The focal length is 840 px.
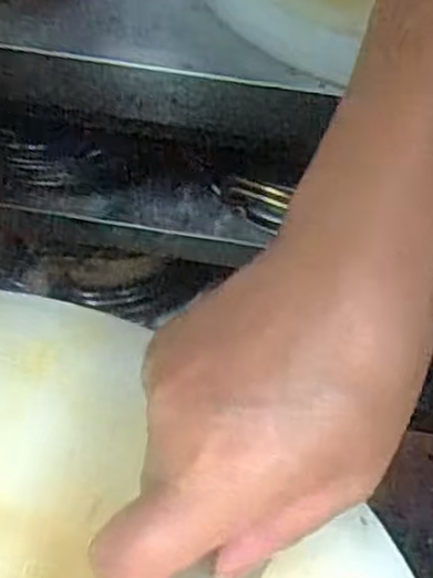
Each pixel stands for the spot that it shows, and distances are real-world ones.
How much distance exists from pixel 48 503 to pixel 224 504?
0.453ft

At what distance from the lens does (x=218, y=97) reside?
2.035 ft

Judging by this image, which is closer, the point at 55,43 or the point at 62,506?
the point at 62,506

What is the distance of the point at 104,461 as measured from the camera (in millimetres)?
341

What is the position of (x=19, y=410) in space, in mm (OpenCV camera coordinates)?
(-85, 52, 359)

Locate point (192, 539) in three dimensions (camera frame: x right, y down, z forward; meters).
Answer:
(-0.006, 0.065, 0.216)

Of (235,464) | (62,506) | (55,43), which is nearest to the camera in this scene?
(235,464)

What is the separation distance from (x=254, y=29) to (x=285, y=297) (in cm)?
44.4

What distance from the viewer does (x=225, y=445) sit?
21.7 cm

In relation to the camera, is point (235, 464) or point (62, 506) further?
point (62, 506)

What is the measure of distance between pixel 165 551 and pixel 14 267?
87.4cm

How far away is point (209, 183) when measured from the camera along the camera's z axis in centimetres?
80.4

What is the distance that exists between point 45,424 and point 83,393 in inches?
0.80

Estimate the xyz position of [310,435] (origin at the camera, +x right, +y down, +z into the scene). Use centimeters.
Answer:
(2.5, 3.8, 21.7)

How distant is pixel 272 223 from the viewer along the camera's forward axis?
0.843m

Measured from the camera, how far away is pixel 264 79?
598 mm

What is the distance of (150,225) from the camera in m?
0.906

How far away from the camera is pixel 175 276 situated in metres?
1.077

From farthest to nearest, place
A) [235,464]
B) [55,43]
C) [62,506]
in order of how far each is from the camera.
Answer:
[55,43] > [62,506] > [235,464]

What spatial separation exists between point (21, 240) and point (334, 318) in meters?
0.855

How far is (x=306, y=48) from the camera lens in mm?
587

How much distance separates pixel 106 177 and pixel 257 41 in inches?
11.51
